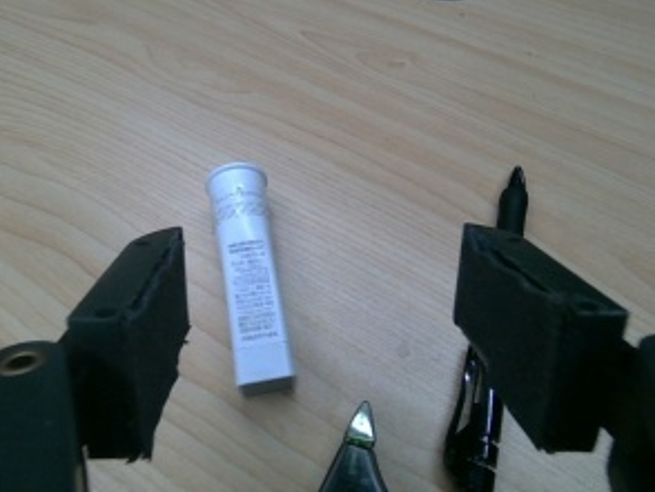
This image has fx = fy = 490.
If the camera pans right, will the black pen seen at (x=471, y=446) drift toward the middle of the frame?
yes
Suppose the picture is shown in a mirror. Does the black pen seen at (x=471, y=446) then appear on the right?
no
